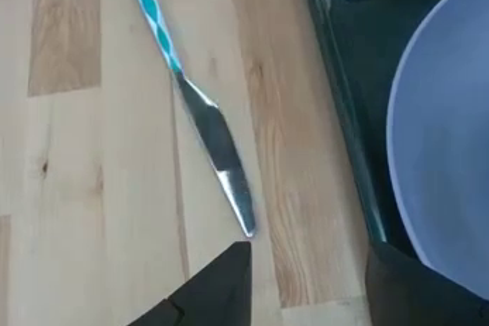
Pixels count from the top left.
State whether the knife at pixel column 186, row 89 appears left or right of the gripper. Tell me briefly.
From what I can see, left.
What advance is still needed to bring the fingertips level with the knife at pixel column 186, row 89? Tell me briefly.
Something like 182mm.
